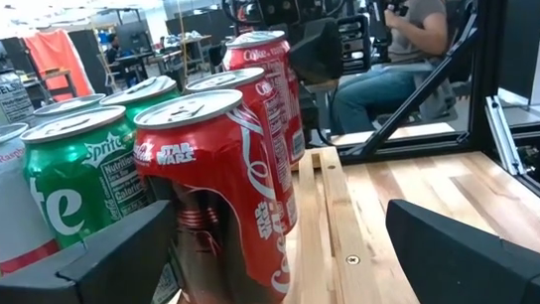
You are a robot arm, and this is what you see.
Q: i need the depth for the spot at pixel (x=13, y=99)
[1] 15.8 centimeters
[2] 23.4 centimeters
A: 2
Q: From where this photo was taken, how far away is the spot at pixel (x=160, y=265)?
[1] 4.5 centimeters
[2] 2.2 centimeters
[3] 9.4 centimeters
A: 3
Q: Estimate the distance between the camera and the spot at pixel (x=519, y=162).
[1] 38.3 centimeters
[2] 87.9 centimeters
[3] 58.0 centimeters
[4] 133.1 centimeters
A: 3
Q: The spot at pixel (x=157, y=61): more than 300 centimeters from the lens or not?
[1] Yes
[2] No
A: 1
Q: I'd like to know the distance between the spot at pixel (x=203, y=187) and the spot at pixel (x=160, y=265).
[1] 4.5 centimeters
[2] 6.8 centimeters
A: 1
